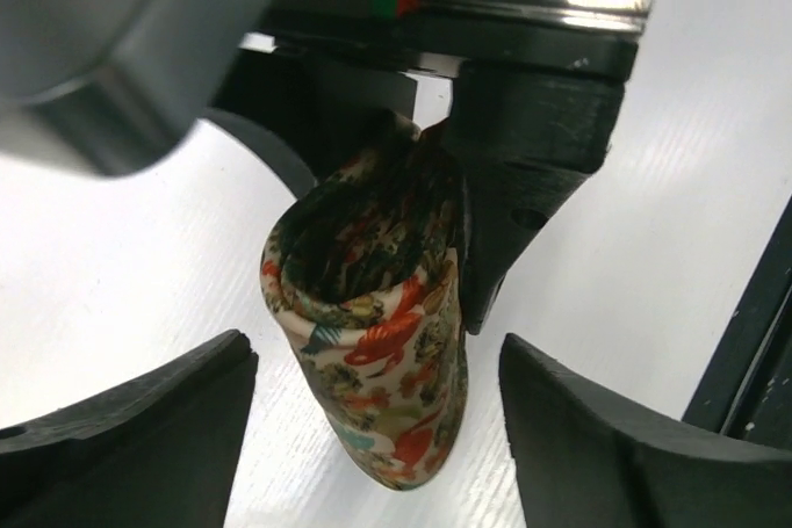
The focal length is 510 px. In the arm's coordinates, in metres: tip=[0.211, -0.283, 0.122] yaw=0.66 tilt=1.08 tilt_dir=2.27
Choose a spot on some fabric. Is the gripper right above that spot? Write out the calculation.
Fabric: at (360, 250)
Going straight down, the gripper lands at: (374, 340)
Offset right in the image ≈ -0.001 m
Offset up in the image ≈ 0.021 m
Image right, in the arm's axes = (cos(yaw), sin(yaw)) = (cos(0.66), sin(0.66)) = (0.790, 0.613)
Image up, in the arm's axes = (-sin(yaw), cos(yaw)) = (-0.613, 0.790)
Move = offset right · image right + offset up · image up = -0.001 · (0.790, 0.613) + 0.021 · (-0.613, 0.790) = (-0.014, 0.016) m
Target = tip + move = (0.211, -0.283) + (-0.014, 0.016) = (0.197, -0.267) m
Distance to move = √((-0.014)² + 0.016²) = 0.021 m
Lined up (within 0.02 m)? 0.021 ≥ 0.02, so no
